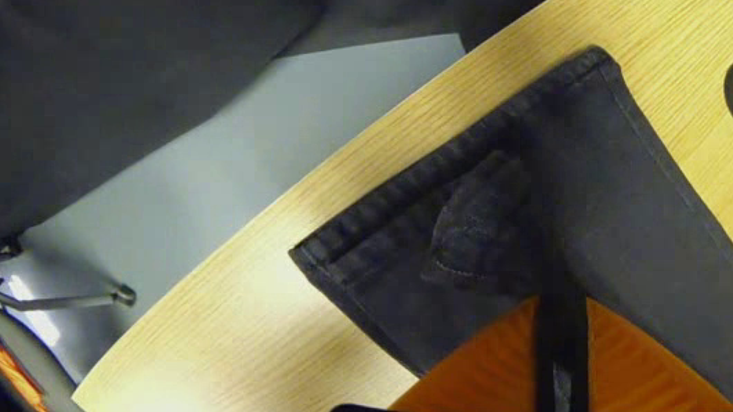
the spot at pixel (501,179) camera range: 190mm
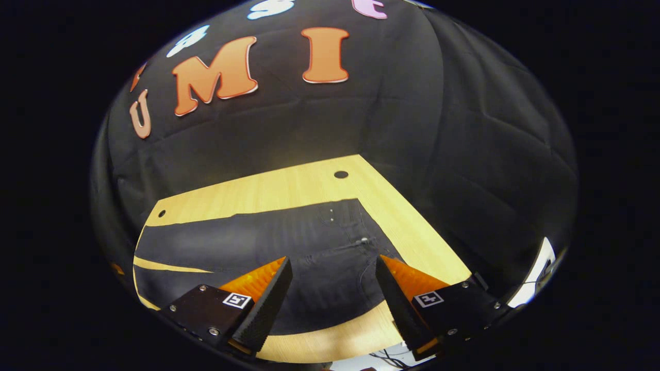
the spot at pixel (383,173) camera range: 807mm
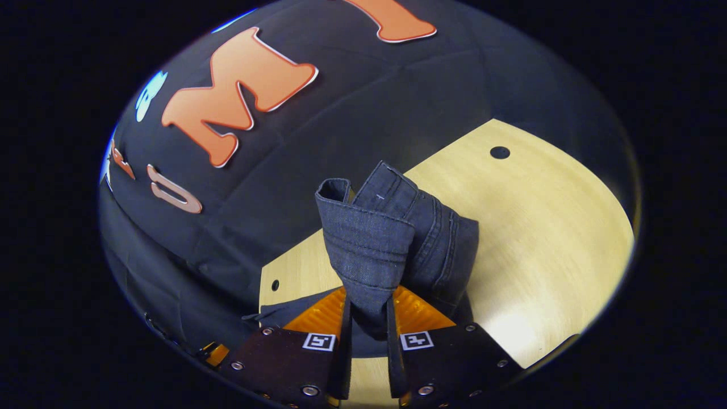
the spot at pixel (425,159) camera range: 509mm
